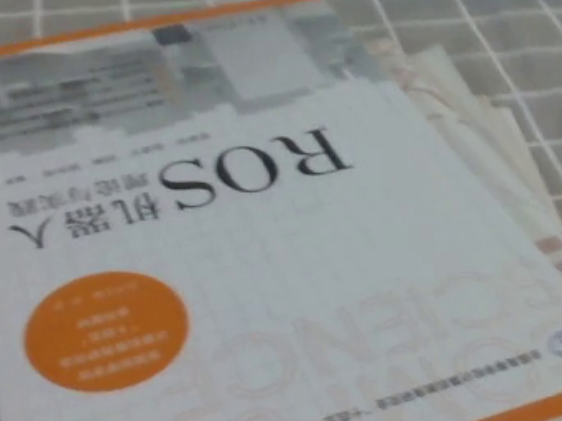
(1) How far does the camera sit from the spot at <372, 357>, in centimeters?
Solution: About 30.5 cm from the camera.
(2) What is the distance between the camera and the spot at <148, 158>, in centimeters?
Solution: 38.1 cm from the camera.
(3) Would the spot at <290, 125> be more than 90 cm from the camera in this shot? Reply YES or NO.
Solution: NO
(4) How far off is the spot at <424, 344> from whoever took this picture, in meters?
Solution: 0.309 m.
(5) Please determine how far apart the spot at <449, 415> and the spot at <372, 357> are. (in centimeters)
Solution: Estimated: 3.0 cm.
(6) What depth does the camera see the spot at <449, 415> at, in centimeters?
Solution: I'd say 28.9 cm.
